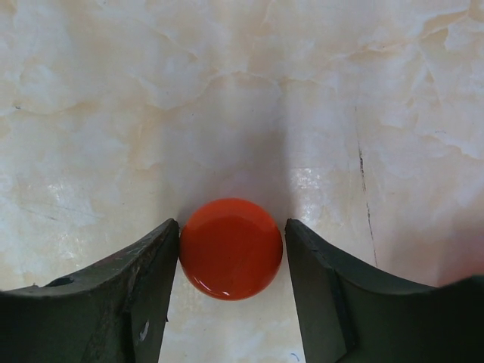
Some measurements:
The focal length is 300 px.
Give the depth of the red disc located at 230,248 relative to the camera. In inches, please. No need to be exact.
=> around 5in
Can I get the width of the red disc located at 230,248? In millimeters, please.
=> around 46mm
